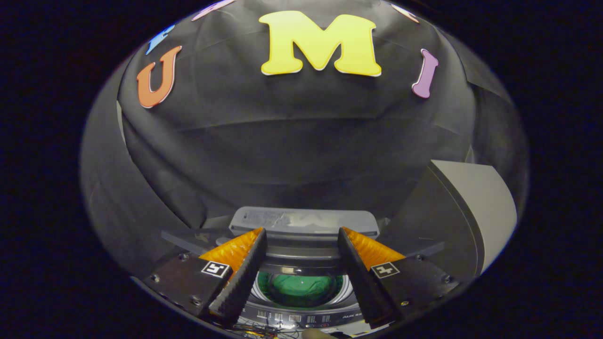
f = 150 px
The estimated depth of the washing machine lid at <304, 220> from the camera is 294 mm.
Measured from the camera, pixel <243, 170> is 587 mm away.
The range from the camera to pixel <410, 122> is 465 mm.
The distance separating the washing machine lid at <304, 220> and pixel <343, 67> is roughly 479 mm.
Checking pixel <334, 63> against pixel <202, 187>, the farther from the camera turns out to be pixel <202, 187>.
